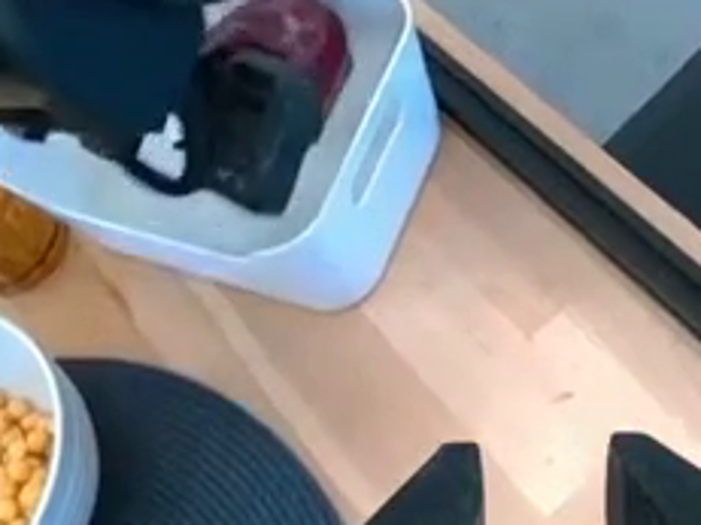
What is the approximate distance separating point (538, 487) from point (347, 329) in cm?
12.4

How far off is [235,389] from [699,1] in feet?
3.87

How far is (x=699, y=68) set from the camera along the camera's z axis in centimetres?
133.6

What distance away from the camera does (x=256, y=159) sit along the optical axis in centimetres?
36.2

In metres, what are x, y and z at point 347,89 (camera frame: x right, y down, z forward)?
(0.000, -0.083, 0.485)

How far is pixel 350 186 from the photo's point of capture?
16.26 inches

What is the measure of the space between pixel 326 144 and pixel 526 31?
1080 millimetres

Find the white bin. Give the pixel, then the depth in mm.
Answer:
[338, 238], 422 mm

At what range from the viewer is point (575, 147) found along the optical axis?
1.513ft

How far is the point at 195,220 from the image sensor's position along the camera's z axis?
518 millimetres

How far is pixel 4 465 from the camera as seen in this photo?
1.562 ft

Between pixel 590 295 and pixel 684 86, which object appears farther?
pixel 684 86

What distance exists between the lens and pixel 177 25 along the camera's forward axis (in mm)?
306

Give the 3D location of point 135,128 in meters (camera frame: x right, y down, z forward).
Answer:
(-0.062, -0.039, 0.299)

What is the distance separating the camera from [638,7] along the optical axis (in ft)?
4.77

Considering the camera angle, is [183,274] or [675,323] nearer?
[675,323]

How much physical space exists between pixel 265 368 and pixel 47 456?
11.1cm

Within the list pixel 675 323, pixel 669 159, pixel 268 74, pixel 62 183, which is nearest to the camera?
pixel 268 74
